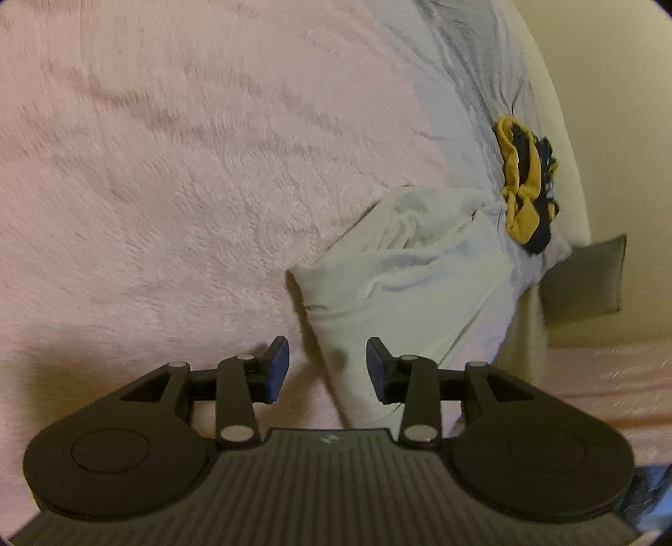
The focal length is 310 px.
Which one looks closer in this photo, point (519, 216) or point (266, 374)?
point (266, 374)

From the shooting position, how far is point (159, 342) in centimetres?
13.0

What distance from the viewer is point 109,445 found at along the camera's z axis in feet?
0.17

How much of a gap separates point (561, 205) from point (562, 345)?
742 millimetres

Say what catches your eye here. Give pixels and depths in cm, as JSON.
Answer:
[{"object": "dark cushion", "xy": [584, 276], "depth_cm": 93.6}]

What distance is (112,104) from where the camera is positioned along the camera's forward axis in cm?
11.3

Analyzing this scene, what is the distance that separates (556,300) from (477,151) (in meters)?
0.98

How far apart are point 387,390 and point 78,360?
0.13 m

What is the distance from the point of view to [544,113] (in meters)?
0.81

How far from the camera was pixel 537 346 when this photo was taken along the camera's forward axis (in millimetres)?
990

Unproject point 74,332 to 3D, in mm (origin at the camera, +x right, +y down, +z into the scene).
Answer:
(-115, 23, 101)

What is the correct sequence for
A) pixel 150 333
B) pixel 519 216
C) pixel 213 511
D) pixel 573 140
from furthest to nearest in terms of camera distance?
pixel 573 140 → pixel 519 216 → pixel 150 333 → pixel 213 511

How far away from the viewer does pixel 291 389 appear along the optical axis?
18.2cm

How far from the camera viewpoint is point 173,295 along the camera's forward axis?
13.9 cm

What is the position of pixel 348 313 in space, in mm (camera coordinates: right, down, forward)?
(9, 19, 189)

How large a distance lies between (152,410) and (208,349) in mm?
82

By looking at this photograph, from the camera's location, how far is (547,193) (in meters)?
0.69

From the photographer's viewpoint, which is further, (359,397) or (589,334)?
(589,334)
